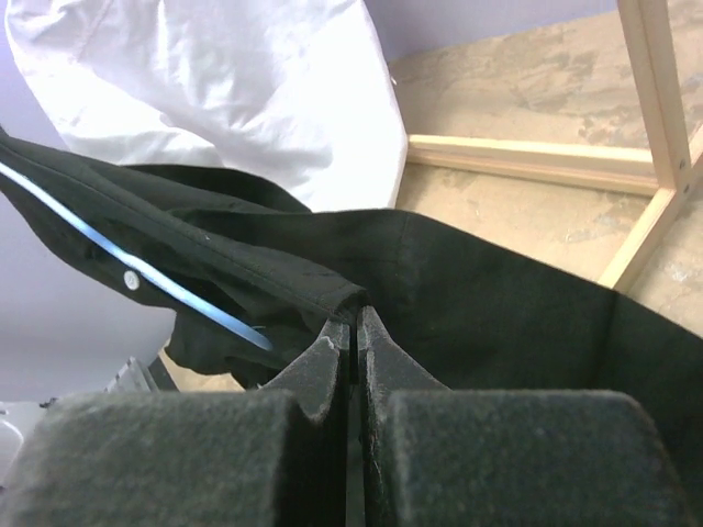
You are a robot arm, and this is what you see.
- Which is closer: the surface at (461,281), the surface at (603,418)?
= surface at (603,418)
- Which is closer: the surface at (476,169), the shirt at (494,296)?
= shirt at (494,296)
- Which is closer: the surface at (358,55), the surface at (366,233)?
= surface at (366,233)
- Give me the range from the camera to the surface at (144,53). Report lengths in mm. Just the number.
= 557
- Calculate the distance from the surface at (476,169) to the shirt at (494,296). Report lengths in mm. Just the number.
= 296
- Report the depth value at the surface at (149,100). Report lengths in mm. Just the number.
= 584
